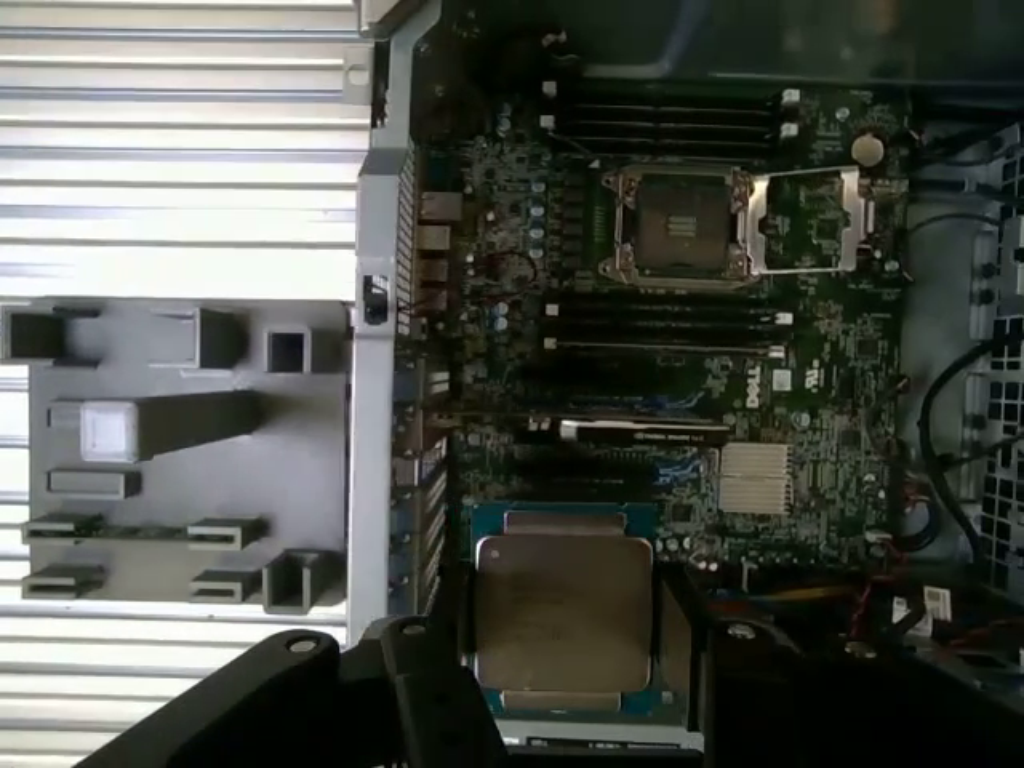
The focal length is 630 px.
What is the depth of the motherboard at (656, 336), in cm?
40.5
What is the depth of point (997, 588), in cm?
39.4
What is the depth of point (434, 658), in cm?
10.3
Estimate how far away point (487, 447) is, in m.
0.407
